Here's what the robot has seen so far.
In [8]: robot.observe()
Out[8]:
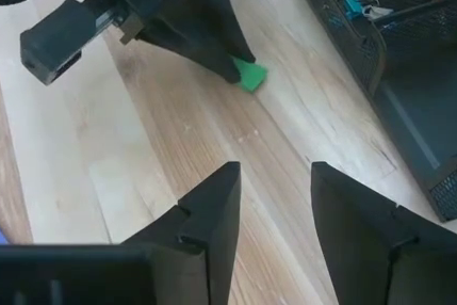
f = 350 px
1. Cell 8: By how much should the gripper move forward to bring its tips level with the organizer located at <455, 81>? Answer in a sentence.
The fingertips would draw level with the organizer located at <455, 81> after a forward move of 11.8 cm.
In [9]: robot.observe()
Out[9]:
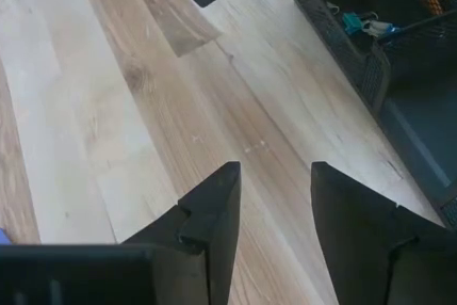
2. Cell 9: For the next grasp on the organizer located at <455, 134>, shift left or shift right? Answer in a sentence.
To center on the organizer located at <455, 134>, the arm must translate right.
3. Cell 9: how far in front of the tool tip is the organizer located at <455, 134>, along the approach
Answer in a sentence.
The forward distance from the fingertips along the gripper's axis to the organizer located at <455, 134> is 9.5 cm.
